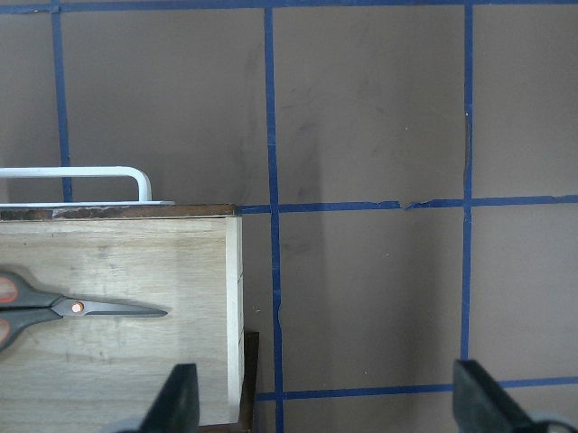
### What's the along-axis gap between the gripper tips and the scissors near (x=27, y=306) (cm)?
Estimated 21.8 centimeters.

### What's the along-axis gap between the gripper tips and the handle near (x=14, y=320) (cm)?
Estimated 21.4 centimeters.

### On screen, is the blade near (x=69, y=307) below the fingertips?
No.

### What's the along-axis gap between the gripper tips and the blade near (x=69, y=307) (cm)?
Estimated 22.1 centimeters.

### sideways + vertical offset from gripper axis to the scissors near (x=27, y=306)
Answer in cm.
Go 25.3 centimeters to the left and 4.4 centimeters down.

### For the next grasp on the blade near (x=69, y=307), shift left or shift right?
Left, judging by the image.

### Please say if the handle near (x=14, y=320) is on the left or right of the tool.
left

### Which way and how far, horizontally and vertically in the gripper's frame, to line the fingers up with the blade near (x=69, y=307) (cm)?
In the tool frame, pointing the fingers straight at the blade near (x=69, y=307) calls for a shift of 21.6 centimeters to the left and 4.5 centimeters down.

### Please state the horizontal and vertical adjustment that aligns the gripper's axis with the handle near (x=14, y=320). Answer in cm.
To center the handle near (x=14, y=320) on the tool axis, the gripper moves 26.3 centimeters to the left and 5.6 centimeters down.

